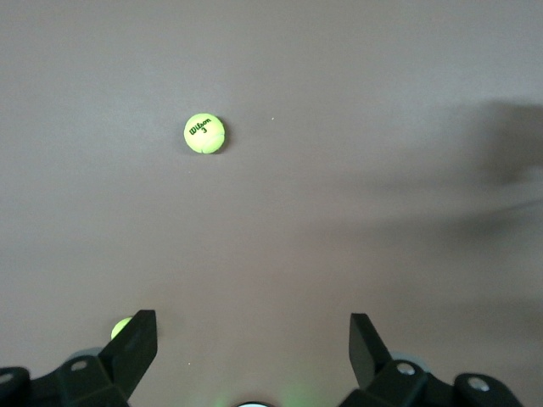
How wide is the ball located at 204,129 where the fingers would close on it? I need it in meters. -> Probably around 0.067 m.
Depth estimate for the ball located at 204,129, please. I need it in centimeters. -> It's about 54.6 cm away.
